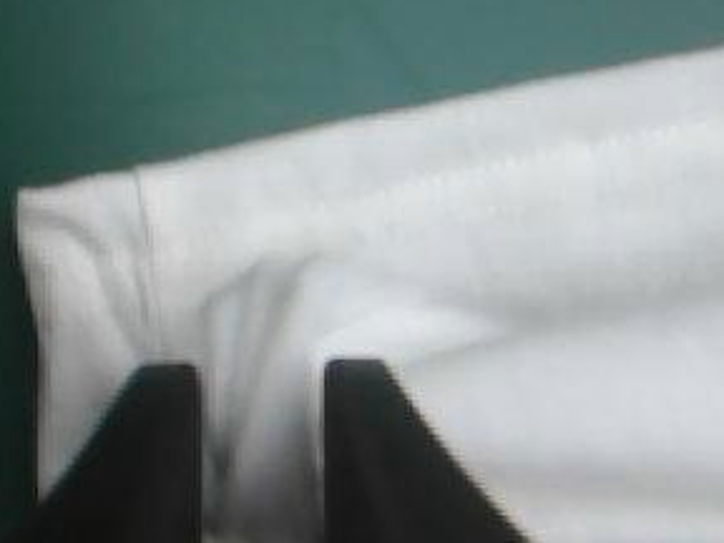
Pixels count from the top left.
Input: Need depth of the spot at pixel column 43, row 405 from the camera.
A) 0.066 m B) 0.112 m C) 0.190 m
Output: C)
Input: What distance separates the spot at pixel column 260, row 51 from the spot at pixel column 43, row 405?
A) 0.067 m B) 0.111 m C) 0.185 m
Output: A)
Input: Please identify which of the spot at pixel column 491, row 207 and the spot at pixel column 700, row 6 is nearest the camera.
A) the spot at pixel column 700, row 6 B) the spot at pixel column 491, row 207
Output: B)
Input: If you stretched a string from the spot at pixel column 89, row 36 straight to the spot at pixel column 491, row 207, how long would it be?
A) 0.126 m B) 0.072 m
Output: B)
Input: is the spot at pixel column 260, row 51 nearer to camera compared to the spot at pixel column 167, row 526
A) No B) Yes
Output: A)
Input: How far does the spot at pixel column 89, row 36 lie from the point of view of this shot?
A) 0.199 m B) 0.093 m C) 0.426 m D) 0.043 m
Output: A)
Input: If I'm looking through this camera, how far away is the spot at pixel column 375, row 312?
A) 0.173 m B) 0.062 m C) 0.104 m D) 0.037 m
Output: A)
Input: what's the real distance the spot at pixel column 700, row 6 to the spot at pixel column 375, row 312
A) 0.089 m B) 0.053 m
Output: A)
